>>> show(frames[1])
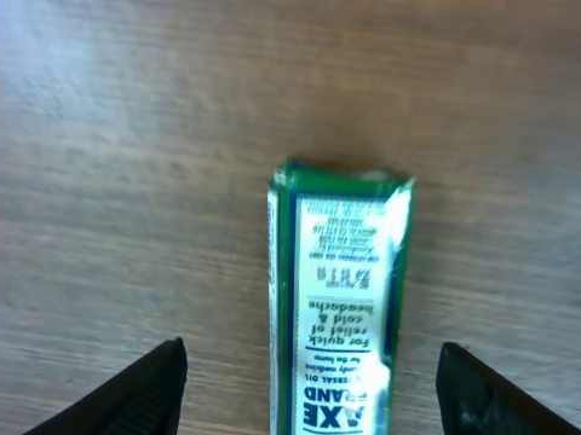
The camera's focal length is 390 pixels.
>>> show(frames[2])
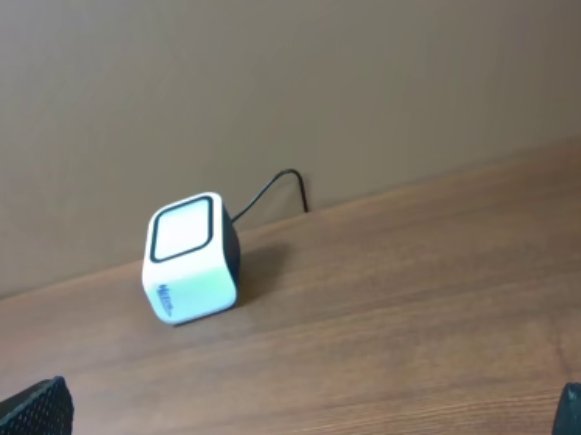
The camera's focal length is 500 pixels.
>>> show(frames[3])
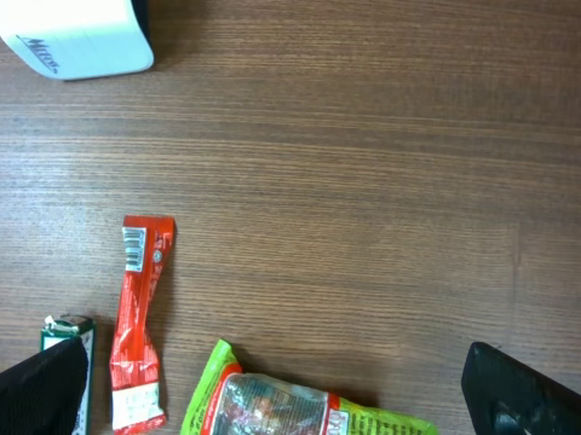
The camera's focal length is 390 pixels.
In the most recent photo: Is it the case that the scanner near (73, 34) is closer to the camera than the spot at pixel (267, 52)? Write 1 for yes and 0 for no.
1
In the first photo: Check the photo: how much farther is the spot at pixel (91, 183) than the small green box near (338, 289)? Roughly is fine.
Around 3 centimeters deeper.
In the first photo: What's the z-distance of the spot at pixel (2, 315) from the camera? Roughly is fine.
It's 14 centimeters away.
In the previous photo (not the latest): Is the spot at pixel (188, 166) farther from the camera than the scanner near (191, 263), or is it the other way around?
That would be the spot at pixel (188, 166).
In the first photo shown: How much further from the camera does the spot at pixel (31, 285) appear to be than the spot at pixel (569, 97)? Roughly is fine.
Depth difference is 3 centimeters.
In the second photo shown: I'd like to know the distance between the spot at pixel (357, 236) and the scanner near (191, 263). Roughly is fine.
approx 18 centimeters
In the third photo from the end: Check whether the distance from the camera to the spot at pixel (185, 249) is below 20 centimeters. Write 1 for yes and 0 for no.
1
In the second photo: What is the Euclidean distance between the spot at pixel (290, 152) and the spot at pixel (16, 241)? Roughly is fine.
My estimate is 43 centimeters.
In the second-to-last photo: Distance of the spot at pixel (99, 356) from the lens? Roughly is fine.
Estimated at 52 centimeters.
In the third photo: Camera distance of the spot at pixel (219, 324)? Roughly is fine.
I'd estimate 28 centimeters.
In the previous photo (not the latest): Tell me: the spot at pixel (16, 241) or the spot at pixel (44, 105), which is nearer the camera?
The spot at pixel (44, 105) sits closer.
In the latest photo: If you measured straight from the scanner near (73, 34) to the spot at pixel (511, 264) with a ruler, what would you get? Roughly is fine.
Estimated: 33 centimeters.
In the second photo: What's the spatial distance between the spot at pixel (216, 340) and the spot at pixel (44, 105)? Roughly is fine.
Straight line: 38 centimeters.
